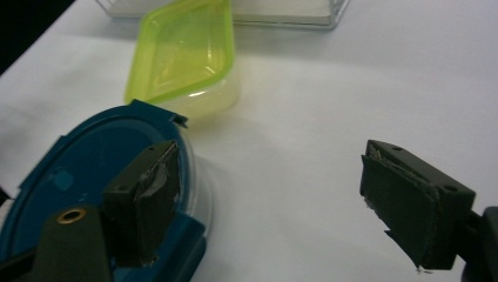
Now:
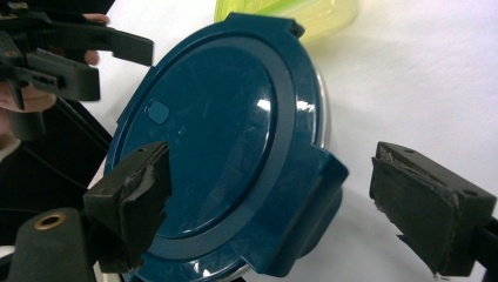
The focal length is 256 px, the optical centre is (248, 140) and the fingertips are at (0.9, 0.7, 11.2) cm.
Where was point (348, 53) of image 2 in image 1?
[230, 128]
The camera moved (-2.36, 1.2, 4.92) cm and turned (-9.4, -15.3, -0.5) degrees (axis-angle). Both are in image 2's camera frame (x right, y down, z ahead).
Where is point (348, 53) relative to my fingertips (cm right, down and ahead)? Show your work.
Match in image 1: (230, 128)
Lens distortion: small
Without the rotation = (230, 128) rotated by (9.4, 15.3, 0.5) degrees = (300, 84)
Parallax in x = 300 - 348 = -48 px
Pixels from centre = 300 - 248 = 52 px
Depth = (focal length × move right - pixels from centre × move ahead) / parallax = (256 × (-2.36) - 52 × 4.92) / (-48) = (-604.16 - 255.84) / (-48) = -860 / (-48) = 17.9 cm
Right of the camera = (x - centre x) × depth / focal length = (348 - 248) × 17.9 / 256 = 7.0 cm
Down from the camera = (y - centre y) × depth / focal length = (53 - 140) × 17.9 / 256 = -6.1 cm
From the fingertips = (right, down, depth) - fingertips = (7.0, -6.1, 17.9) - (0.9, 0.7, 11.2) = (6.1, -6.8, 6.7) cm
Would closing now pinch that exact spot? no
